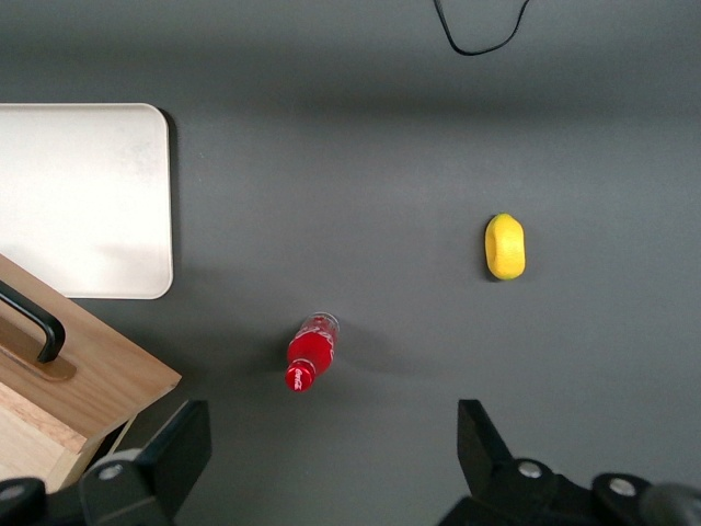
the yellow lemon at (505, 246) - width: 5.2 centimeters
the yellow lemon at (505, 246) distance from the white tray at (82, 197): 58.1 centimeters
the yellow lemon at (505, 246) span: 8.6 centimeters
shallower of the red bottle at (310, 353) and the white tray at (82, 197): The red bottle
